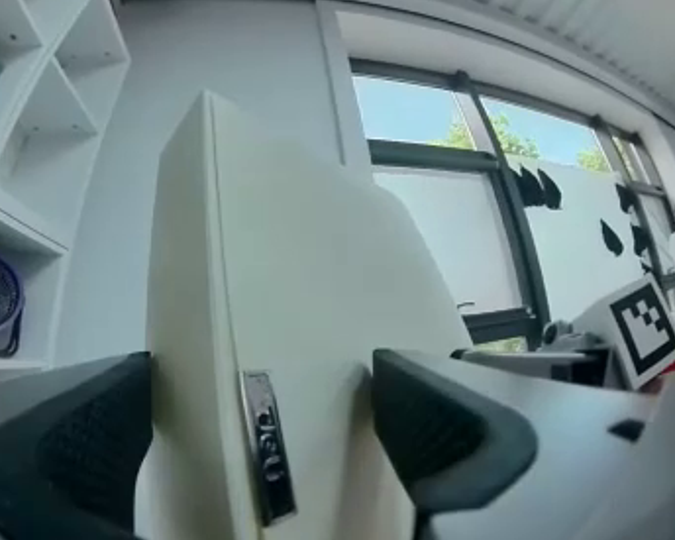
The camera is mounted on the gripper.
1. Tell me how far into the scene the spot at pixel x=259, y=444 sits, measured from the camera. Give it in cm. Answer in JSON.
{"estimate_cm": 6.5}
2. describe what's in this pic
A gripper's two dark fingers are around a tall cream-colored object with a shiny label, in a bright room with white shelves on the left and large windows on the right.
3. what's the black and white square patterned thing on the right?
It's a fiducial marker, like an ArUco or AprilTag.
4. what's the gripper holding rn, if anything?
It has a cream-colored, box-like object with a shiny label between its jaws.
